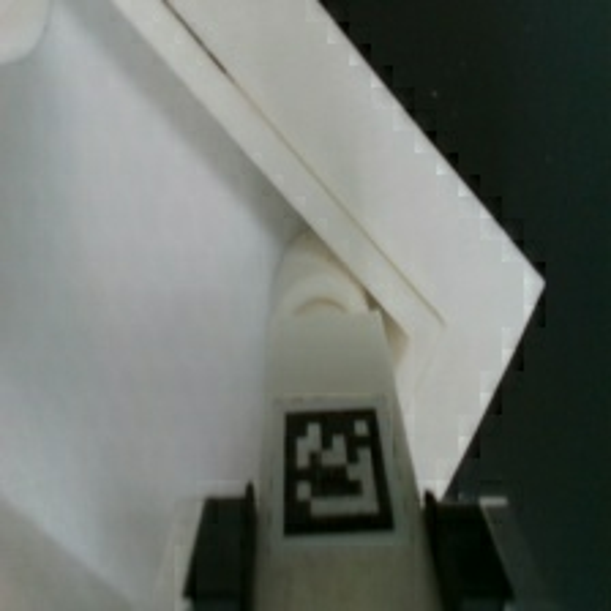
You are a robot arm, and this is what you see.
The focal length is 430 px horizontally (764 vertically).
Question: Find the distance between point (560, 151) and the camera.
Answer: 5.7 in

Question: Would you say point (552, 407) is behind point (28, 64), depth-wise, from the camera's view?
Answer: Yes

Question: Depth of point (426, 107) from the viewer?
Answer: 5.5 in

Question: Order point (88, 143) and point (451, 189) by distance to the camera: which is closest?
Answer: Point (451, 189)

Question: Please report the distance between the lens and point (486, 304).
Answer: 4.9 in

Question: how far away is point (426, 107) from point (486, 304)
Answer: 1.6 in

Question: Give an estimate of the distance between point (451, 189) and point (552, 407).
Answer: 3.3 in

